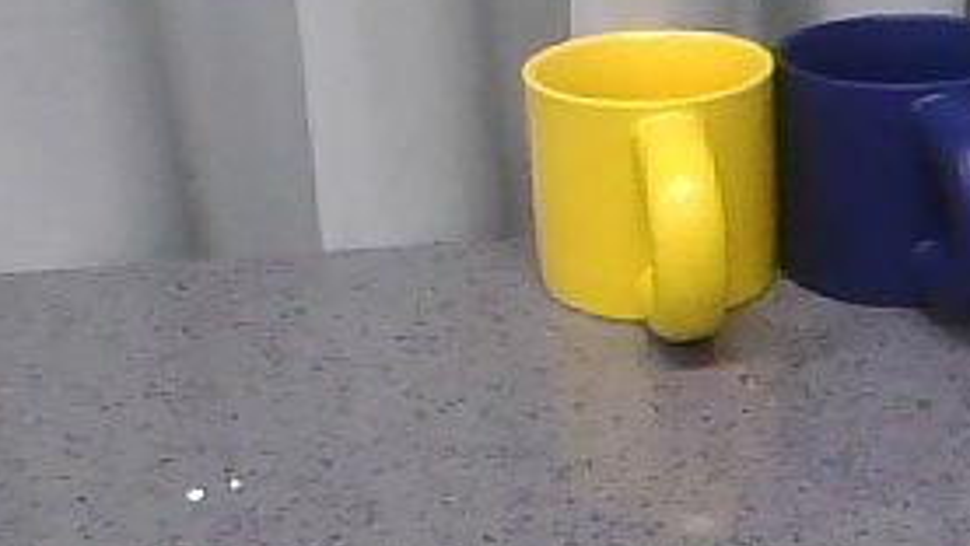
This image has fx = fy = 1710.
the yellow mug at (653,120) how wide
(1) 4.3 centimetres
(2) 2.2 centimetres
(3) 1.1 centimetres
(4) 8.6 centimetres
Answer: (4) 8.6 centimetres
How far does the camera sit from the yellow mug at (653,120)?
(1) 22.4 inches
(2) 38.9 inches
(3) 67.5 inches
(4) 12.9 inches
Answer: (1) 22.4 inches
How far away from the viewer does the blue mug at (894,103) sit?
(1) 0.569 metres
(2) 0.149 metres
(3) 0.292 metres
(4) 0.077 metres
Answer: (1) 0.569 metres
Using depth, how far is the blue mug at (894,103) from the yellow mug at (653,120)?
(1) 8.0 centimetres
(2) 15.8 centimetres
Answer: (1) 8.0 centimetres
